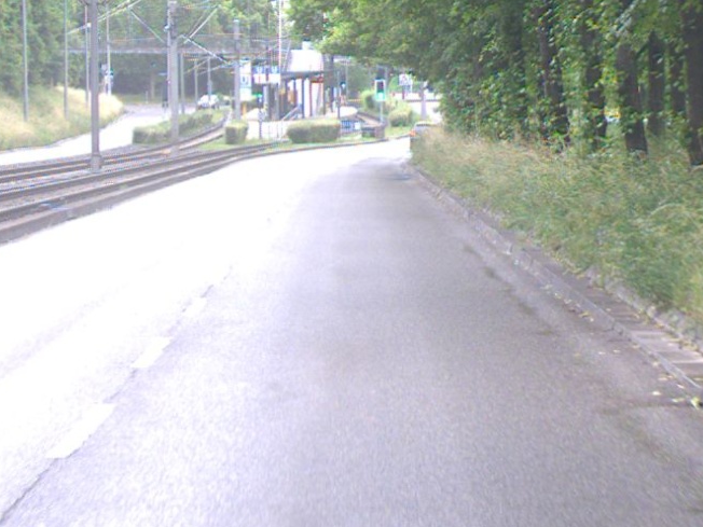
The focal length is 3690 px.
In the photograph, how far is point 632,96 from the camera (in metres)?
51.9

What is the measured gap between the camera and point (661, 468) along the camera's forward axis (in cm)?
1616

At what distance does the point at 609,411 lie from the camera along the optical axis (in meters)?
19.2

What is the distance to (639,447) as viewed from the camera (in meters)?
17.1

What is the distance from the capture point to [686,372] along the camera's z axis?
2184cm

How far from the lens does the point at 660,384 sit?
21194 mm
